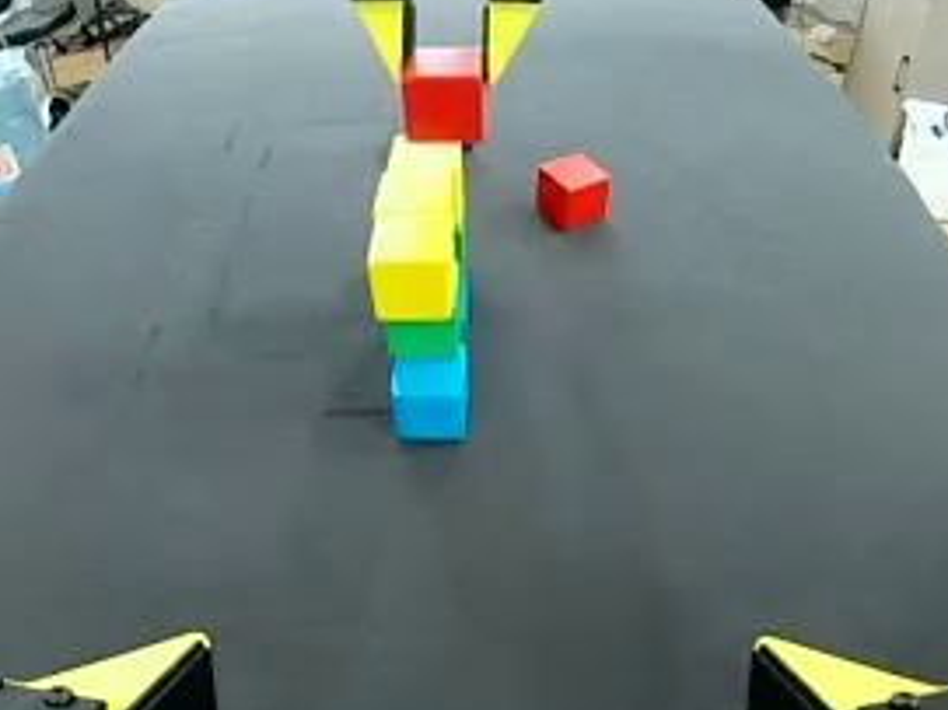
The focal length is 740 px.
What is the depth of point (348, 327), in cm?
37.6
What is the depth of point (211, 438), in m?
0.329
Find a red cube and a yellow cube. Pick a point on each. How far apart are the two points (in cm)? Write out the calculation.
Red cube: at (449, 99), depth ≈ 27.4 cm
Yellow cube: at (411, 250), depth ≈ 27.6 cm
Gap across the image ≈ 6.2 cm
Depth gap = 27.6 − 27.4 = 0.2 cm
Total distance = √(gap across the image² + depth gap²) = √(6.2² + 0.2²) = 6.2 cm
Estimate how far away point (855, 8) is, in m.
2.092
